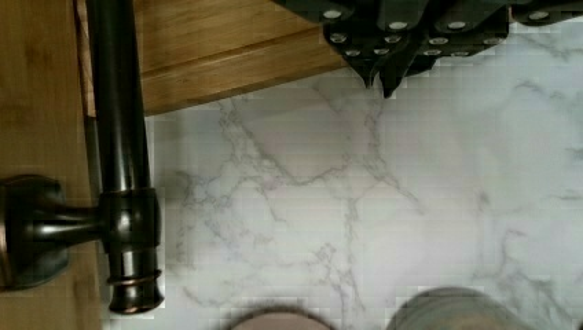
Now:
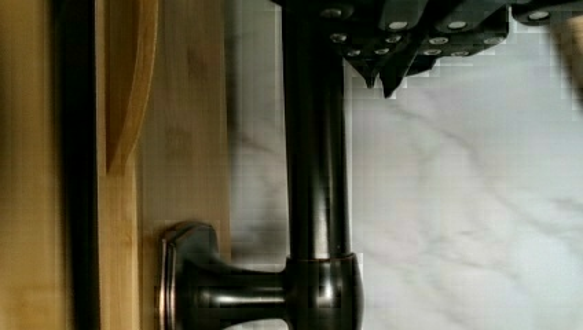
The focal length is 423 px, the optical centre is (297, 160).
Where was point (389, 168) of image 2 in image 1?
out of view
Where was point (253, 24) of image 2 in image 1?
out of view
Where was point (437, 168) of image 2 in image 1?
out of view
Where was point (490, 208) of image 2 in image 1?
hidden
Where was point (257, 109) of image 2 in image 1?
out of view
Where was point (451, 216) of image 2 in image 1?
hidden
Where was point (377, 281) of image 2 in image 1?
out of view
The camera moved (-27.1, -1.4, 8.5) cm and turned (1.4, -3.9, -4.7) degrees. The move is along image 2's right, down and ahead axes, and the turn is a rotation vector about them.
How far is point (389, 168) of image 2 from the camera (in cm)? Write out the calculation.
Same point in image 1: out of view, so can't triangulate
Depth ≈ 23.3 cm
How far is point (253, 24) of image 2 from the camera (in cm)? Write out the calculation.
Same point in image 1: out of view, so can't triangulate
Depth ≈ 24.5 cm
